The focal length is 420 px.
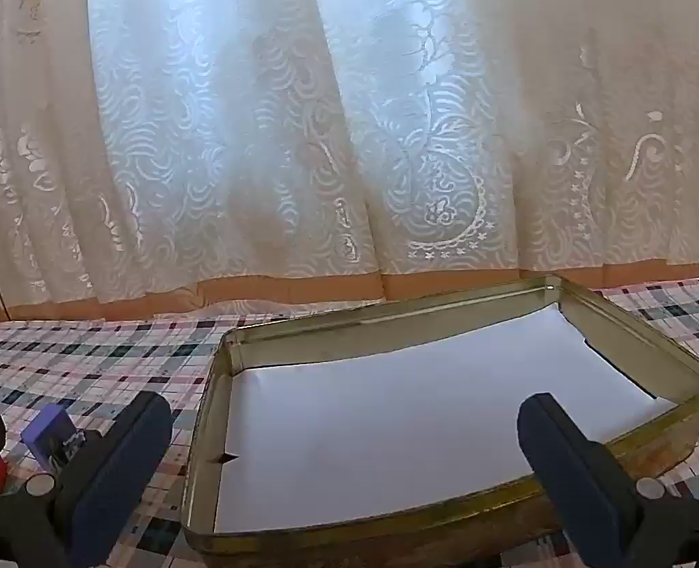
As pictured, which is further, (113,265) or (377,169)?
(113,265)

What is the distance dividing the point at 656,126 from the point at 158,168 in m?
0.536

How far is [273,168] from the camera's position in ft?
1.330

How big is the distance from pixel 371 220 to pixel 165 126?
0.247 meters

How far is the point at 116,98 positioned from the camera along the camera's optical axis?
1.205 feet

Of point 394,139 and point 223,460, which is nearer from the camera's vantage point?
point 223,460

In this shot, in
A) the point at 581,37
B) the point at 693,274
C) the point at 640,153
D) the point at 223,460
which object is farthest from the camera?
the point at 693,274

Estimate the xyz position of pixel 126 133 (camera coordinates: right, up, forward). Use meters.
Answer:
(-0.238, 0.160, 0.385)

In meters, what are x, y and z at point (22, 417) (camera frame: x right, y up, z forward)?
(-0.298, -0.124, 0.284)

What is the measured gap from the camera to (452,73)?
34.2 cm

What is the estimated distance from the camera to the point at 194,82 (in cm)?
40.9

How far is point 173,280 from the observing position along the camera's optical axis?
0.465 m

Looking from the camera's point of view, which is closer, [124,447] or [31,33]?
[124,447]

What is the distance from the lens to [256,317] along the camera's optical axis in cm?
45.1

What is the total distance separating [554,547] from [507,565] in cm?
2.5

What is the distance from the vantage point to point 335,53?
1.173 feet

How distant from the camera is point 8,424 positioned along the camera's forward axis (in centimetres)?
27.2

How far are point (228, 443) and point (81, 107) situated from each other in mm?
396

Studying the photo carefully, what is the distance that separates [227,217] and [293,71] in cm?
18.3

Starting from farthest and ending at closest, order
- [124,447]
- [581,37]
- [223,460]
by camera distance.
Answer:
[581,37] → [223,460] → [124,447]

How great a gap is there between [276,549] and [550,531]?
0.128 meters

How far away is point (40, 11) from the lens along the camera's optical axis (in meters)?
0.319

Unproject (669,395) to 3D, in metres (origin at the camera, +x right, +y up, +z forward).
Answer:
(0.212, -0.075, 0.211)
